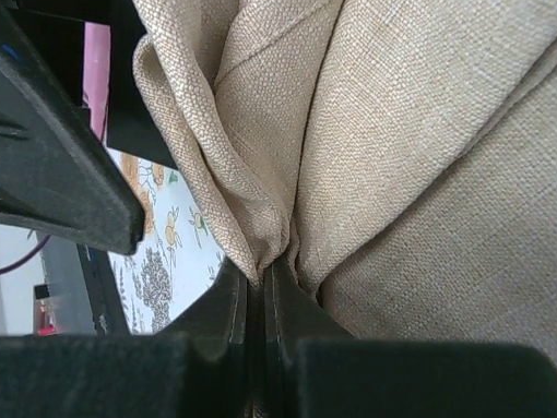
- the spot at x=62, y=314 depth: 66.5 centimetres
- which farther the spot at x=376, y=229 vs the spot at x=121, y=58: the spot at x=121, y=58
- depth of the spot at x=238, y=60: 11.5 centimetres
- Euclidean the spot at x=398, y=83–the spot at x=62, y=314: 69.9 centimetres
